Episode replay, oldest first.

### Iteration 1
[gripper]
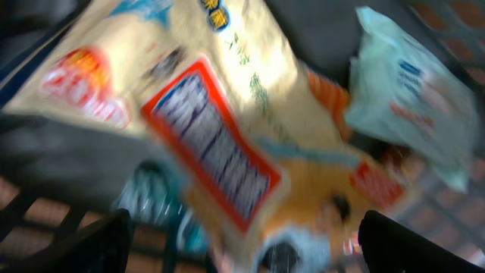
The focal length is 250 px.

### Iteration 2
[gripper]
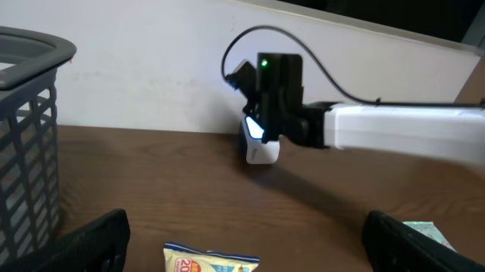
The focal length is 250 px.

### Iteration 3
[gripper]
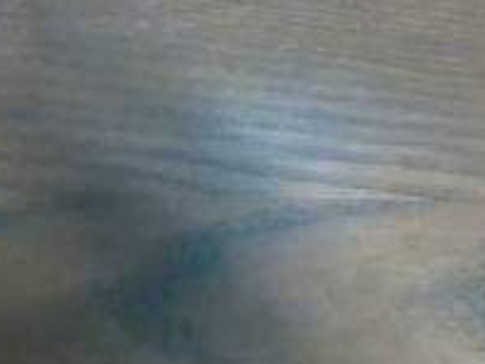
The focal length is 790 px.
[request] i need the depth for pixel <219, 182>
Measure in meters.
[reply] 0.27 meters
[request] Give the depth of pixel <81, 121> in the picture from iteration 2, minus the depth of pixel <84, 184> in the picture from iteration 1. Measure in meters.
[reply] 0.45 meters
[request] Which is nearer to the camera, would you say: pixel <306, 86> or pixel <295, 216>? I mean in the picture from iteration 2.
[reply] Pixel <295, 216>
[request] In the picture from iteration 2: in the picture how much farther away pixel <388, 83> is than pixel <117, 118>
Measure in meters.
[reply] 0.17 meters
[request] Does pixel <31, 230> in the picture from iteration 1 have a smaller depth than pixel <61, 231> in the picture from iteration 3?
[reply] Yes
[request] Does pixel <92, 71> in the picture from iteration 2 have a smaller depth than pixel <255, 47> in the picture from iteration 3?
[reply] No
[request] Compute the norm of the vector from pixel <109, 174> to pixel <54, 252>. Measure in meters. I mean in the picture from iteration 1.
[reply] 0.13 meters
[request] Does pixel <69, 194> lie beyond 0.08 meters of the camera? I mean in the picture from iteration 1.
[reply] Yes
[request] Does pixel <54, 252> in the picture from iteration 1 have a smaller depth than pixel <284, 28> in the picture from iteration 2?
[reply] Yes
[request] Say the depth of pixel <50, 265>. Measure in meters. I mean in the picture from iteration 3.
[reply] 0.24 meters
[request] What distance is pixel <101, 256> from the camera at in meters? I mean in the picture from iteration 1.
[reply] 0.08 meters
